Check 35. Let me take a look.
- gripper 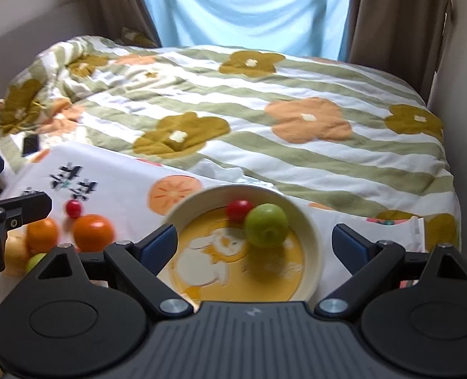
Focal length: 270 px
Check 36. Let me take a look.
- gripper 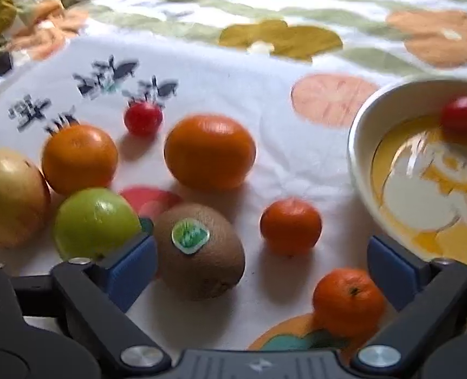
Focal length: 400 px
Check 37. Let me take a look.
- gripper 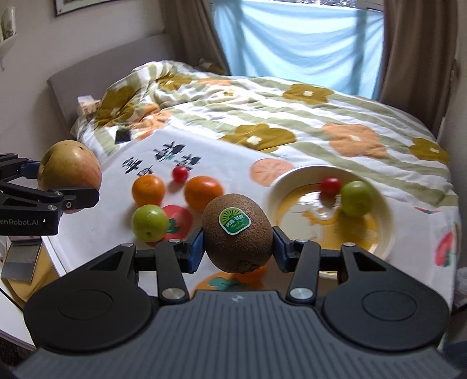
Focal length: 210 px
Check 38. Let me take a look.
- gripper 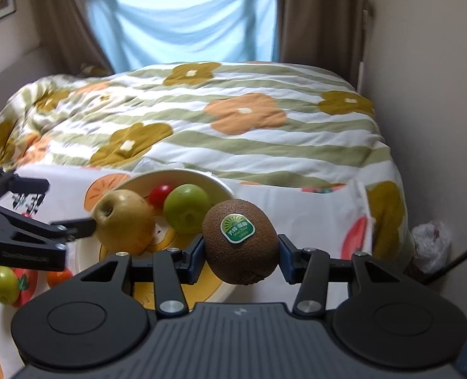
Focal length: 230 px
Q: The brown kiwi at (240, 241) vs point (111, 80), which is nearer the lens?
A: The brown kiwi at (240, 241).
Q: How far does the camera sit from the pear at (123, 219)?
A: 21.1 centimetres.
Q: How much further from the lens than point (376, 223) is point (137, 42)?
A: 83.4 centimetres.
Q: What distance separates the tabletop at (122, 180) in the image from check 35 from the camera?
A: 43.0 centimetres.
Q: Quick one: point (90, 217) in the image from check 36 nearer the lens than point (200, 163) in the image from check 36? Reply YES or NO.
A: YES.
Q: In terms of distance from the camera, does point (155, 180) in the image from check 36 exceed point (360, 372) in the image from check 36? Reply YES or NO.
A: YES.
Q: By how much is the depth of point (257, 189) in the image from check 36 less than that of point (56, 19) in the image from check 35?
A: 83.6 centimetres.
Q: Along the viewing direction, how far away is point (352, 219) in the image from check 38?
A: 24.1 centimetres.
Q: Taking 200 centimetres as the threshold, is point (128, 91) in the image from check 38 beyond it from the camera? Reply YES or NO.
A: NO.
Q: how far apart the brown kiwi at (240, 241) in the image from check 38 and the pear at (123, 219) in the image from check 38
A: 14.5 centimetres.
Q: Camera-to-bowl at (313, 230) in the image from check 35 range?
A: 31.0 centimetres.
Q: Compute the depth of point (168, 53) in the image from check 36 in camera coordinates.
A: 41.3 centimetres.
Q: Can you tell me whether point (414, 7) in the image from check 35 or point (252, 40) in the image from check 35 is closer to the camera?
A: Point (414, 7) in the image from check 35.
